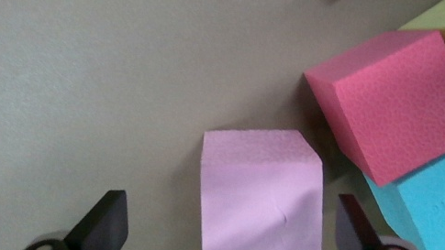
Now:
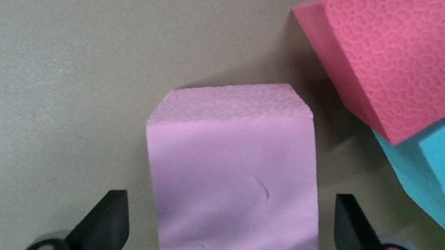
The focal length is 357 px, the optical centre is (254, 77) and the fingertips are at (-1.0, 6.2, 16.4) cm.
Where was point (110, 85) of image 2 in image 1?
[157, 124]
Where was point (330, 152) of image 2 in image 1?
[329, 185]
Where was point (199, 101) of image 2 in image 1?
[232, 144]
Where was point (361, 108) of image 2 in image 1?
[356, 157]
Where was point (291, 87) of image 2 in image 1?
[300, 134]
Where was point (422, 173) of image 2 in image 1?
[399, 208]
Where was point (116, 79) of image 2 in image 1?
[161, 119]
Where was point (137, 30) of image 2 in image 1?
[180, 82]
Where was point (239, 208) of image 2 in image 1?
[263, 229]
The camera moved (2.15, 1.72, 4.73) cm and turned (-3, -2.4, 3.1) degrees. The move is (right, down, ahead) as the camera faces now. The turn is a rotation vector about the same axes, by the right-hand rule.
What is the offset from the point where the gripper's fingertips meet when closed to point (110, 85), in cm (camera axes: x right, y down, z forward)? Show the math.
Same point in image 1: (157, 124)
Lens distortion: small
Corrected for the turn = (157, 124) rotated by (3, 2.4, -3.1) degrees = (176, 109)
Disparity in x = 176 - 110 = 66 px
Pixels from centre = 176 - 254 = -78 px
Depth = (focal length · move right - pixels from centre · move ahead) / disparity = (357 · 2.15 - (-78) · 4.73) / 66 = (767.55 - (-368.94)) / 66 = 1136.49 / 66 = 17.2 cm
Right of the camera = (x - centre x) · depth / focal length = (110 - 254) · 17.2 / 357 = -6.9 cm
Down from the camera = (y - centre y) · depth / focal length = (85 - 77) · 17.2 / 357 = 0.4 cm
Offset = (right, down, depth) - fingertips = (-6.9, 0.4, 17.2) - (-1.0, 6.2, 16.4) = (-5.9, -5.8, 0.8) cm
Between the fingers? no
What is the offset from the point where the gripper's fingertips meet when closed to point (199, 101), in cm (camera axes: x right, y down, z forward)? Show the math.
Same point in image 1: (232, 144)
Lens distortion: small
Corrected for the turn = (232, 144) rotated by (3, 2.4, -3.1) degrees = (250, 125)
Disparity in x = 250 - 199 = 51 px
Pixels from centre = 250 - 254 = -4 px
Depth = (focal length · move right - pixels from centre · move ahead) / disparity = (357 · 2.15 - (-4) · 4.73) / 51 = (767.55 - (-18.92)) / 51 = 786.47 / 51 = 15.4 cm
Right of the camera = (x - centre x) · depth / focal length = (199 - 254) · 15.4 / 357 = -2.4 cm
Down from the camera = (y - centre y) · depth / focal length = (101 - 77) · 15.4 / 357 = 1.0 cm
Offset = (right, down, depth) - fingertips = (-2.4, 1.0, 15.4) - (-1.0, 6.2, 16.4) = (-1.4, -5.2, -1.0) cm
Between the fingers? no
